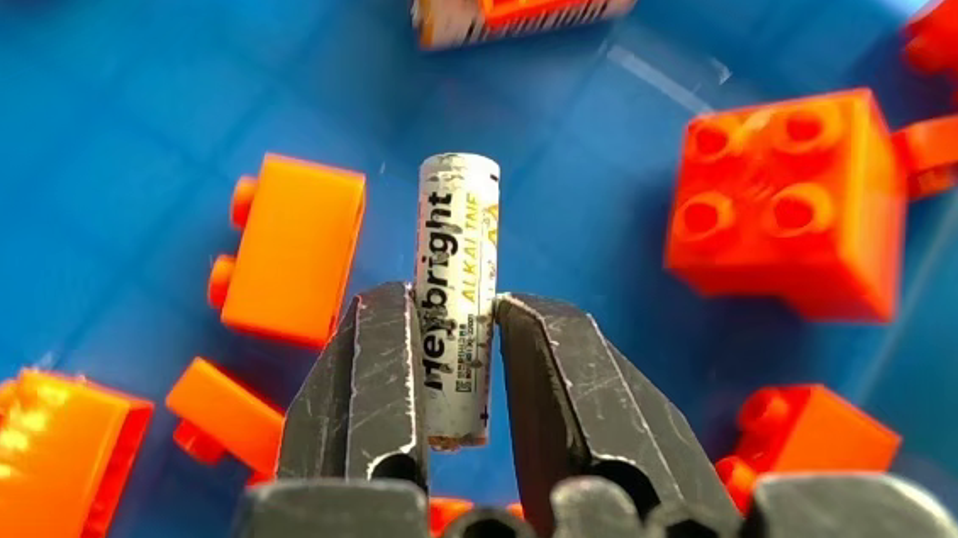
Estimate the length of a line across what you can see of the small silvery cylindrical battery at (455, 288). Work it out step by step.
True size ≈ 4.9 cm
Edges: (448, 449), (461, 154)
Apparent size = √((461 − 448)² + (449 − 154)²) = 295 px
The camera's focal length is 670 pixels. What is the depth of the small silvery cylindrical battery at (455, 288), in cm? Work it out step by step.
Distance from the camera = focal length × true size ÷ apparent size = 670 × 4.9 ÷ 295 = 11.1 cm
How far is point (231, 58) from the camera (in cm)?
16.2
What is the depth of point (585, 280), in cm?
15.6
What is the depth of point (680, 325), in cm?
15.5
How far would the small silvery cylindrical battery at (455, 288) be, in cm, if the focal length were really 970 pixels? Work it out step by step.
Distance from the camera = focal length × true size ÷ apparent size = 970 × 4.9 ÷ 295 = 16.1 cm
